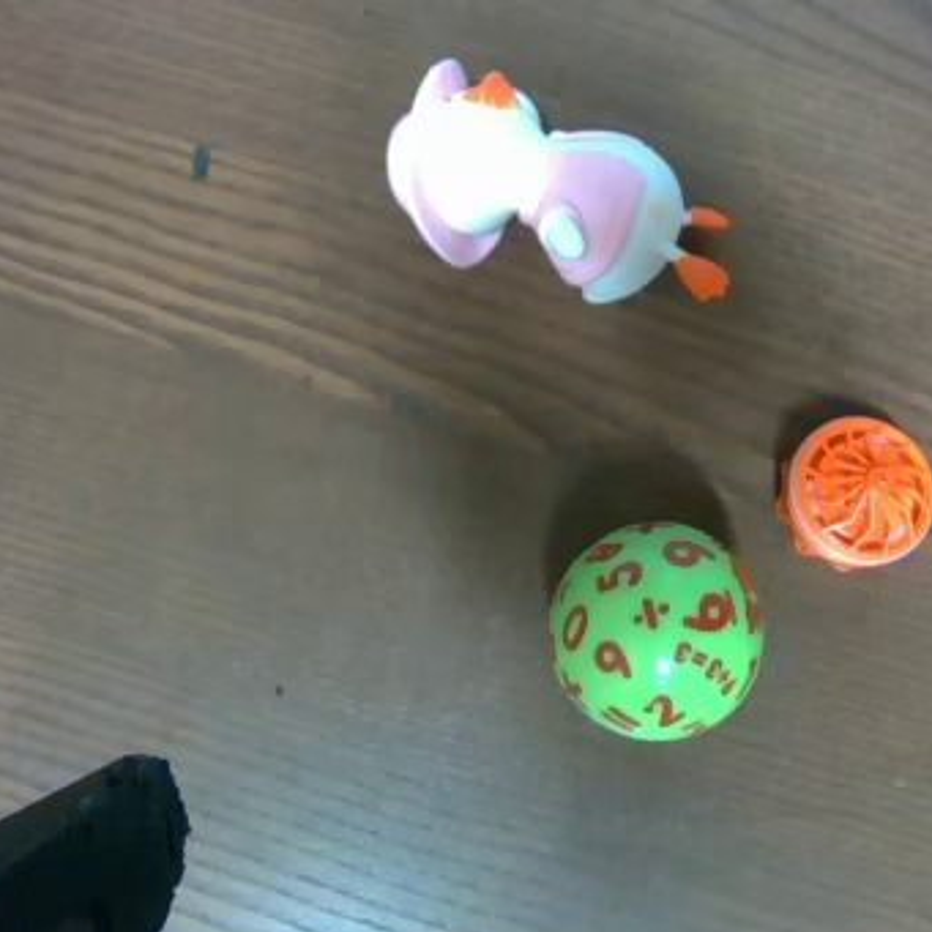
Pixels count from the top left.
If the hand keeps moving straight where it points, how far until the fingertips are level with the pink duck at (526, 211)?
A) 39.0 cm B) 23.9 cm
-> B) 23.9 cm
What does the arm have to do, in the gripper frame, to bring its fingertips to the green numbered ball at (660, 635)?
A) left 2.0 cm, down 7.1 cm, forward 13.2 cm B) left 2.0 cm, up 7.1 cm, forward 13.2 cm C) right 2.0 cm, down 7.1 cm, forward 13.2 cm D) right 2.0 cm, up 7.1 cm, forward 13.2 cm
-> C) right 2.0 cm, down 7.1 cm, forward 13.2 cm
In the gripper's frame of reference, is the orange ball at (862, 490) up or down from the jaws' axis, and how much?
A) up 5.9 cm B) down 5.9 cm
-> B) down 5.9 cm
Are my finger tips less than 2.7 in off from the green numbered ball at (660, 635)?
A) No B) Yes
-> A) No
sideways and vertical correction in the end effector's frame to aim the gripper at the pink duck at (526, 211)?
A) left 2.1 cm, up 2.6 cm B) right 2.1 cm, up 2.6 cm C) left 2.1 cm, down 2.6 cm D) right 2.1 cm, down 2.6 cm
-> A) left 2.1 cm, up 2.6 cm
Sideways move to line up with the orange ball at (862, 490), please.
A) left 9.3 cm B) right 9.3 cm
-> B) right 9.3 cm
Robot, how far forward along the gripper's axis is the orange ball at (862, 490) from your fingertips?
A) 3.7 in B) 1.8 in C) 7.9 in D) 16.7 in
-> C) 7.9 in
